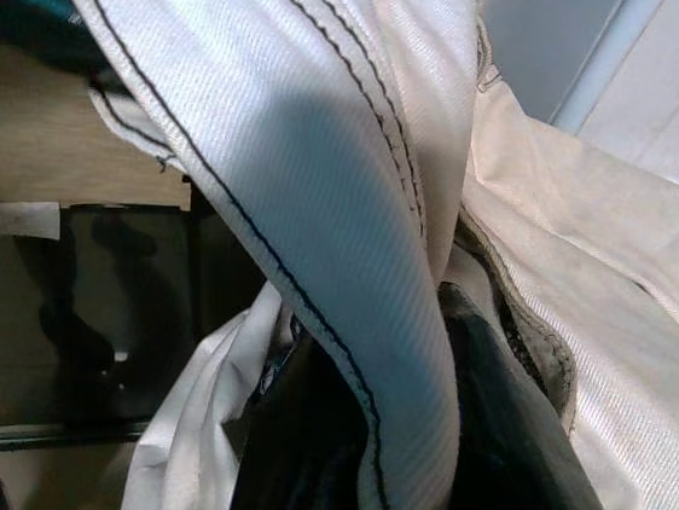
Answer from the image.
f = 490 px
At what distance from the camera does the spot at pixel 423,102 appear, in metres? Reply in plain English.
Relative to the camera, the spot at pixel 423,102 sits at a depth of 0.083 m.
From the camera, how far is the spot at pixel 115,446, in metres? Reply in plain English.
From the viewpoint of this photo, the spot at pixel 115,446 is 0.847 m away.
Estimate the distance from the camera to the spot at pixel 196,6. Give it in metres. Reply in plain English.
The camera is separated from the spot at pixel 196,6 by 0.061 m.
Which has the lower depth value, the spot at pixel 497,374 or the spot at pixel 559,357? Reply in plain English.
The spot at pixel 497,374 and the spot at pixel 559,357 differ in depth, and the closer of them is the spot at pixel 497,374.
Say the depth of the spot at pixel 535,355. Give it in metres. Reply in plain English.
Seen from the camera, the spot at pixel 535,355 lies at a depth of 0.088 m.
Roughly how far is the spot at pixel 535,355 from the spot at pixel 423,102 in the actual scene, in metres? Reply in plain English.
The real-world distance between the spot at pixel 535,355 and the spot at pixel 423,102 is approximately 0.050 m.
